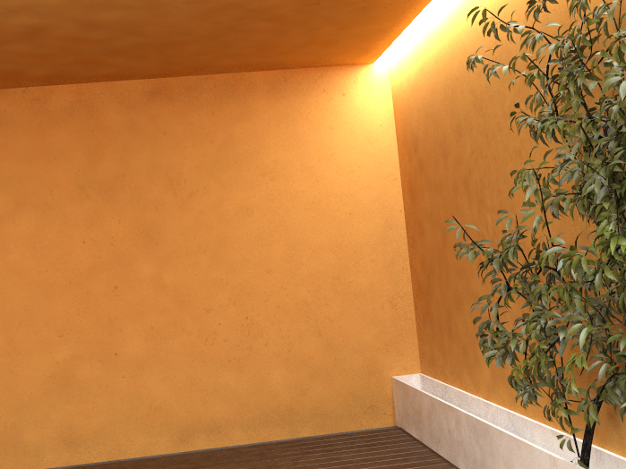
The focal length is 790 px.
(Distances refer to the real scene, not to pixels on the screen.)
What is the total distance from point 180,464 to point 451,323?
2232mm

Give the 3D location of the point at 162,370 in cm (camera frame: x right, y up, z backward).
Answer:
(-120, -108, -626)

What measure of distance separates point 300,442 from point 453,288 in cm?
173

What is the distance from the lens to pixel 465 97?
5083 mm

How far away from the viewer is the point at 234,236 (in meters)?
6.41

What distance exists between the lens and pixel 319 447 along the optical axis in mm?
5954

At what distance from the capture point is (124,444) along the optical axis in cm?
618

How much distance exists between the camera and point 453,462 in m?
5.20

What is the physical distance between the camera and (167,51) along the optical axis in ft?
18.5

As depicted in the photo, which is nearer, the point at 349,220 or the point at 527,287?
the point at 527,287

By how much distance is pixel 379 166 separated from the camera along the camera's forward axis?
6634 mm

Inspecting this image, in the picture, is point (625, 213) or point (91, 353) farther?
point (91, 353)

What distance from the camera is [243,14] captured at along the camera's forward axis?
5.01 metres

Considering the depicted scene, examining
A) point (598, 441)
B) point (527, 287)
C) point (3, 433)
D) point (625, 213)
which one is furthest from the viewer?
point (3, 433)

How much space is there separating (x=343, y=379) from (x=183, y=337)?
1.34m

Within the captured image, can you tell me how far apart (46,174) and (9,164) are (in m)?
0.29

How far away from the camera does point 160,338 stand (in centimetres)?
627

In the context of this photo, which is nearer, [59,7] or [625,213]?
[625,213]

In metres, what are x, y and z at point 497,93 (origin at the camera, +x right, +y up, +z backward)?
(1.05, 0.81, -4.59)

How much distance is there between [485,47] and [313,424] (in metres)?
3.31

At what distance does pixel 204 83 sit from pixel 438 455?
337 centimetres

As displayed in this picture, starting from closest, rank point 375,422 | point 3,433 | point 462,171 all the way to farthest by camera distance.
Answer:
point 462,171 < point 3,433 < point 375,422

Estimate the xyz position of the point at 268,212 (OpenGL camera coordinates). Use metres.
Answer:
(-0.37, 0.18, -6.46)
